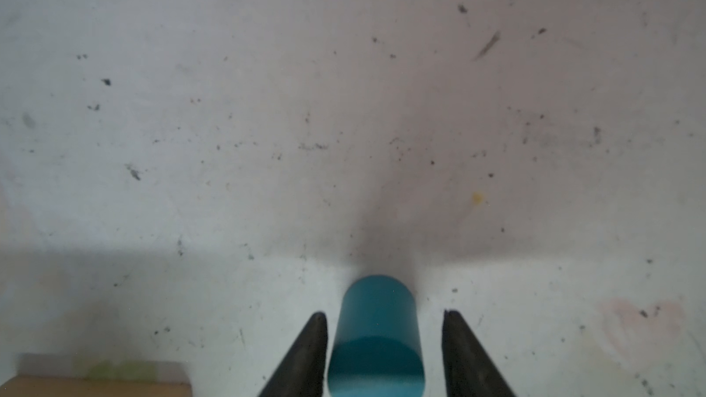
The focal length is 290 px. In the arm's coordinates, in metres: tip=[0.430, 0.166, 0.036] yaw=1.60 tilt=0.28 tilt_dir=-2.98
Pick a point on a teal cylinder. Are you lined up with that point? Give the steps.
Teal cylinder: at (377, 374)
Spot straight below the gripper: (381, 330)
Error right in the image ≈ -0.001 m
Error up in the image ≈ -0.006 m
Image right, in the arm's axes = (cos(yaw), sin(yaw)) = (cos(1.60), sin(1.60)) = (-0.029, 1.000)
Image up, in the arm's axes = (-sin(yaw), cos(yaw)) = (-1.000, -0.029)
Move = error right × image right + error up × image up = -0.001 × (-0.029, 1.000) + (-0.006) × (-1.000, -0.029) = (0.006, -0.001) m
New position = tip + move = (0.430, 0.166) + (0.006, -0.001) = (0.436, 0.165) m
Distance to move = √(0.006² + (-0.001)²) = 0.006 m
Lined up (within 0.02 m)? 0.006 < 0.02, so yes
